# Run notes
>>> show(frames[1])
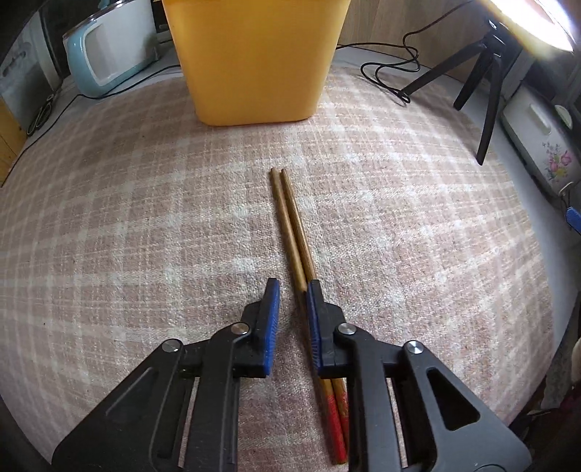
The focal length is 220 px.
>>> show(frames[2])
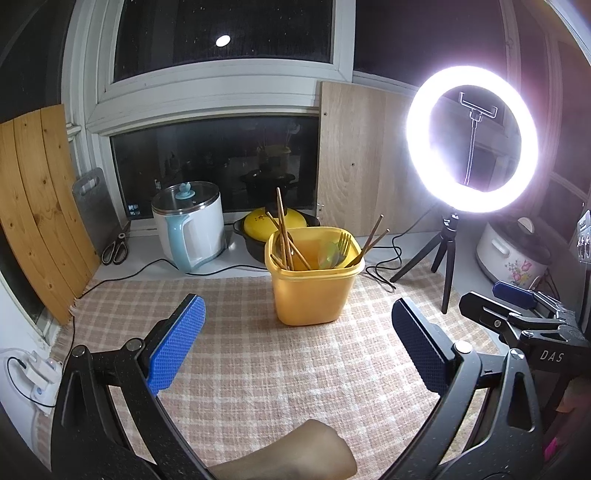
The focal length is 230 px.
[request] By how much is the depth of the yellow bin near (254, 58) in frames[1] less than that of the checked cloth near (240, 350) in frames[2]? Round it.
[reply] 0.21 meters
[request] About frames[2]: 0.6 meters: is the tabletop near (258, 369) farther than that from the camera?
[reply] No
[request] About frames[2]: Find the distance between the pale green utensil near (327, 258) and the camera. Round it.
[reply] 0.40 meters
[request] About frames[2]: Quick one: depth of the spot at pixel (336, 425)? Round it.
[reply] 0.23 meters
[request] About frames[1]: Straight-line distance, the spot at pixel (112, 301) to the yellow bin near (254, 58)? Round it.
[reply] 0.20 meters
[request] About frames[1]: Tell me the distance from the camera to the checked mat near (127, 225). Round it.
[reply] 0.14 meters
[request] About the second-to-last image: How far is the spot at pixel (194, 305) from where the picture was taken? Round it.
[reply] 0.12 meters
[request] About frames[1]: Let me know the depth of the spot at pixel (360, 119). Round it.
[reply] 0.21 meters
